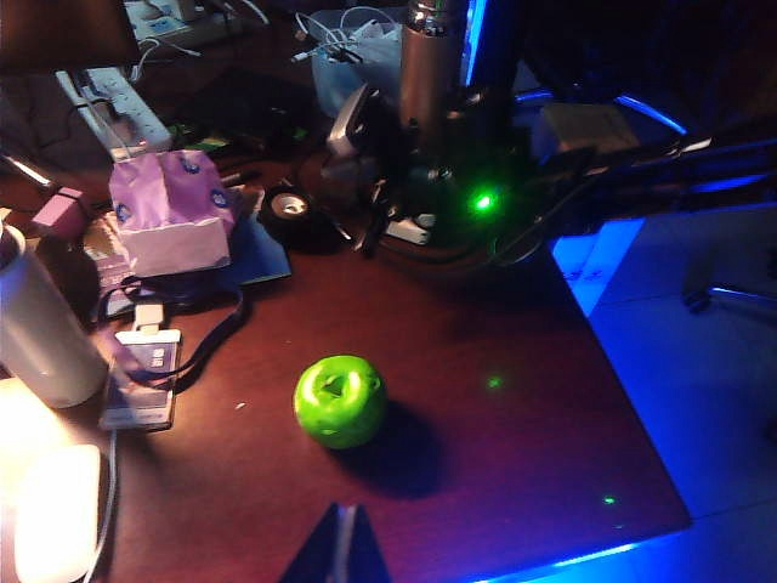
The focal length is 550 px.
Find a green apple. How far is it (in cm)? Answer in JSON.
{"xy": [341, 391], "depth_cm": 47.1}
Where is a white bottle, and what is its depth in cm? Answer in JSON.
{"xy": [46, 349], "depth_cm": 45.5}
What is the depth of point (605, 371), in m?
0.579
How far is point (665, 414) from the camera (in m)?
1.416
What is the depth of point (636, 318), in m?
1.593
